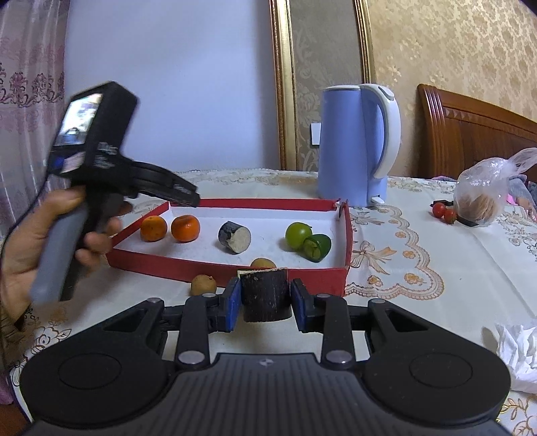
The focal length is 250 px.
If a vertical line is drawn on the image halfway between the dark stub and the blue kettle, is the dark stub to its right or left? Left.
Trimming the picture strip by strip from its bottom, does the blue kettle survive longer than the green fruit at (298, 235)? Yes.
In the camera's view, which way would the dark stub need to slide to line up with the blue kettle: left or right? Right.
